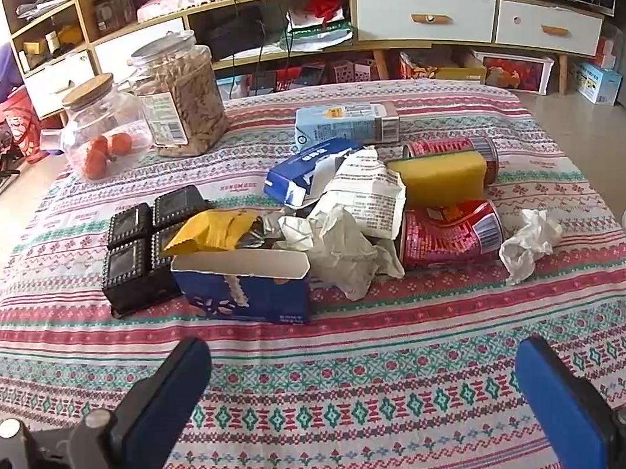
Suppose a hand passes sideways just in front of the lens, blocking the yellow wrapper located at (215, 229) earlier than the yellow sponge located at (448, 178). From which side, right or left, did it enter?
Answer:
left
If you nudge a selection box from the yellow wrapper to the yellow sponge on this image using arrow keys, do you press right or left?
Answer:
right
